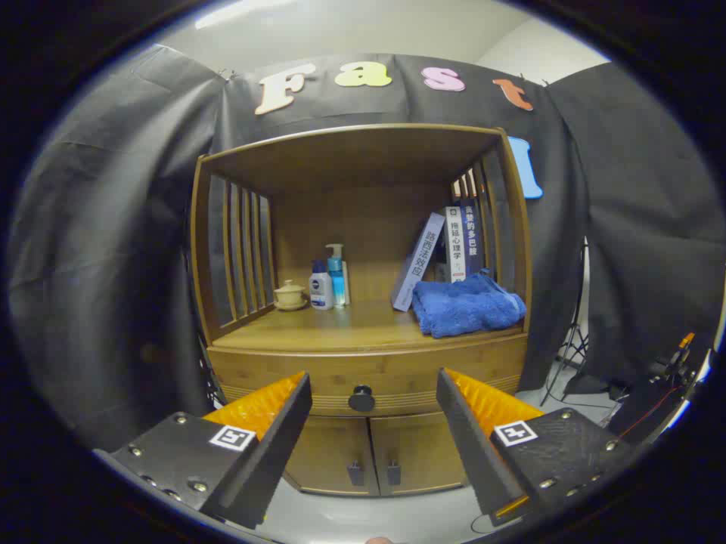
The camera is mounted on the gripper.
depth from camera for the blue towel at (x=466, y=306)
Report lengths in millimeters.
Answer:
about 330 mm
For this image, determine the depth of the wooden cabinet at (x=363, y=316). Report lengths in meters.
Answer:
about 0.503 m
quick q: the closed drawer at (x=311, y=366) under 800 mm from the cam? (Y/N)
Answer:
Y
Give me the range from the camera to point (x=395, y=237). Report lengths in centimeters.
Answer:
about 67.2 cm
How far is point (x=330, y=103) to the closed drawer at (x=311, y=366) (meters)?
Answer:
about 0.930 m
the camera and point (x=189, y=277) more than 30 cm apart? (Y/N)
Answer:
Y
